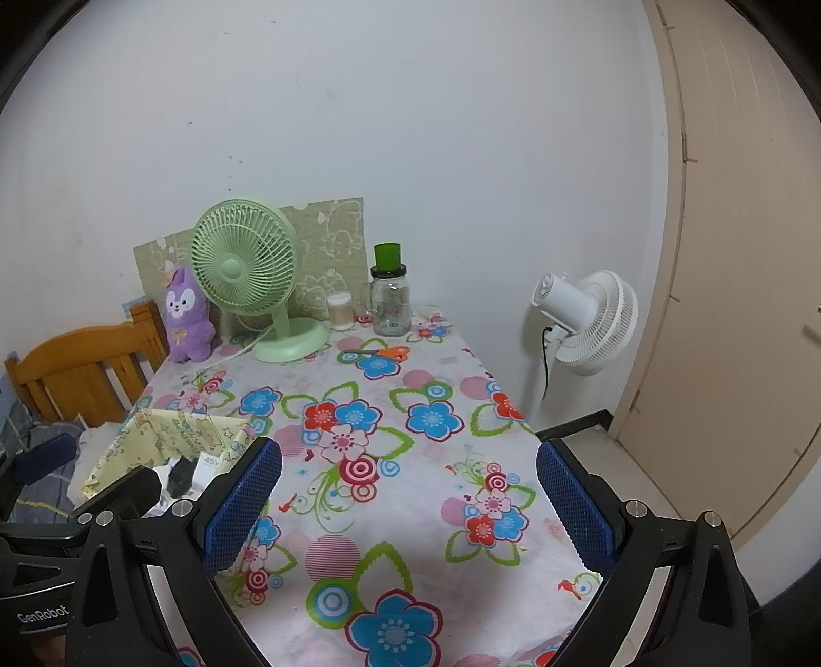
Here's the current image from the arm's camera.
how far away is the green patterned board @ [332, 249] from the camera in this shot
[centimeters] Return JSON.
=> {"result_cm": 68.2}
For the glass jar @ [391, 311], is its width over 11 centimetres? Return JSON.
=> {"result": false}
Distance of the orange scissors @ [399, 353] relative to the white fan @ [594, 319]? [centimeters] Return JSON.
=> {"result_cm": 48.9}
